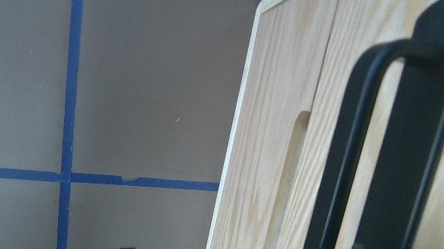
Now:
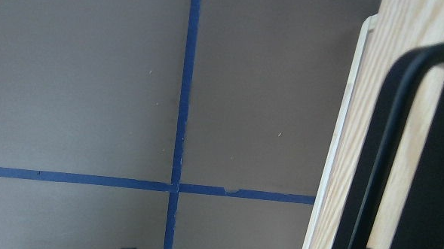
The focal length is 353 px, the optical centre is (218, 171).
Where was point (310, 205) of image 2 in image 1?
[214, 192]
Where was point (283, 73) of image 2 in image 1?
[178, 56]
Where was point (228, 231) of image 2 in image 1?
[128, 222]
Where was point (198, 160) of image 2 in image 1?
[91, 147]
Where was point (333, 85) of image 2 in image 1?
[230, 69]
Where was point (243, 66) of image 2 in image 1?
[135, 48]
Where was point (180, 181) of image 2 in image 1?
[72, 170]
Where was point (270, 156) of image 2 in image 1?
[170, 143]
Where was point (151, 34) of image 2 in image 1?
[28, 11]
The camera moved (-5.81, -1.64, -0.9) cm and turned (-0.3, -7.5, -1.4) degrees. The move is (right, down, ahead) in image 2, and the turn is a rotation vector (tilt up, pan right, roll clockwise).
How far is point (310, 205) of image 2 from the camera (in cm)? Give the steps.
Match in image 1: (214, 192)
Lens distortion: small
Without the rotation = (214, 192) rotated by (0.3, 7.5, 1.4) degrees = (260, 191)
Shift in x = 260 - 310 = -50 px
Pixels from centre = 260 - 218 = 42 px
Depth = (focal length * move right - pixels from centre * move ahead) / shift = (353 * (-5.81) - 42 * (-0.9)) / (-50) = (-2050.93 - (-37.8)) / (-50) = -2013.13 / (-50) = 40.3 cm
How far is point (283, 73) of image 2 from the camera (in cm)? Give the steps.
Match in image 1: (178, 56)
Lens distortion: small
Without the rotation = (178, 56) rotated by (0.3, 7.5, 1.4) degrees = (227, 54)
Shift in x = 227 - 283 = -56 px
Pixels from centre = 227 - 218 = 9 px
Depth = (focal length * move right - pixels from centre * move ahead) / shift = (353 * (-5.81) - 9 * (-0.9)) / (-56) = (-2050.93 - (-8.1)) / (-56) = -2042.83 / (-56) = 36.5 cm
